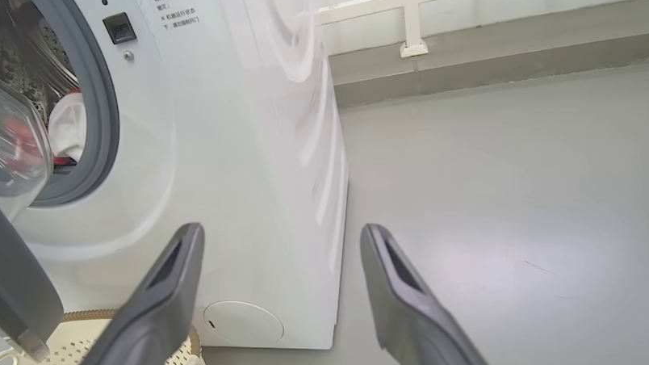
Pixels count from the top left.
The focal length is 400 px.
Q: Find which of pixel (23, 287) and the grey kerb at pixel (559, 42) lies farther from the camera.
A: The grey kerb at pixel (559, 42).
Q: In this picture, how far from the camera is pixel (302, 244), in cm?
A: About 42.6 cm.
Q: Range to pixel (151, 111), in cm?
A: About 34.6 cm.
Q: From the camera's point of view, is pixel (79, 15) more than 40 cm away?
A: Nope.
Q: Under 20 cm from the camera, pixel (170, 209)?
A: Nope.
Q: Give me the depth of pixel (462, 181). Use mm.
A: About 810 mm.
